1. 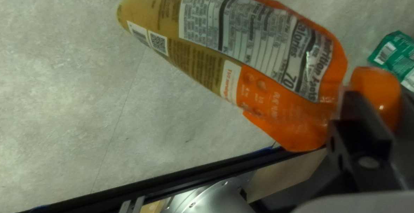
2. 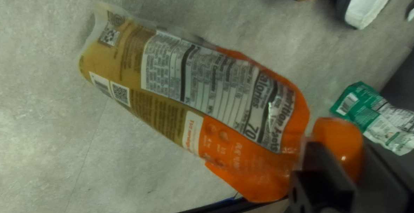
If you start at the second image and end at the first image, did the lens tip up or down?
down
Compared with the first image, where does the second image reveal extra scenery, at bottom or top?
top
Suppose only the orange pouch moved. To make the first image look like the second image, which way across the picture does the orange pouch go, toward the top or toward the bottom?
toward the bottom
